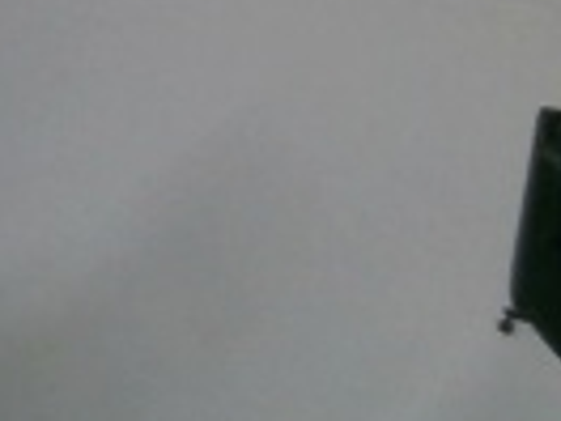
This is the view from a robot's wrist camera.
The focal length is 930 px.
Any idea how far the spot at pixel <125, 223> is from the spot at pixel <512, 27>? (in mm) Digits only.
95
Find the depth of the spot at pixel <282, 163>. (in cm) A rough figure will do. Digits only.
17
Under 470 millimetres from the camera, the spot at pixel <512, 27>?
Yes.
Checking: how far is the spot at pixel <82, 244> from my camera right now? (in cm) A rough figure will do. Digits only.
15
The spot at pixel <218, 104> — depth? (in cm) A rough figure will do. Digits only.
17
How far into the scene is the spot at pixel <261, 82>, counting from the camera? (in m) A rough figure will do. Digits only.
0.18
